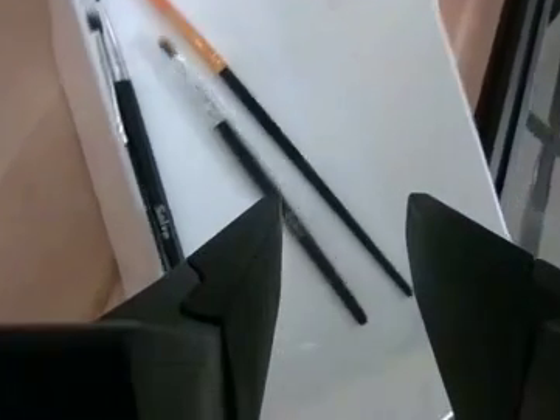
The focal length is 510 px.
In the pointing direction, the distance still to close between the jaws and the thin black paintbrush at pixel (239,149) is 9.6 centimeters.
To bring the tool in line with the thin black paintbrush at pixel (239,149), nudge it left.
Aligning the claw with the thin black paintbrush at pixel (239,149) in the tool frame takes 3.8 centimeters to the left and 2.0 centimeters down.
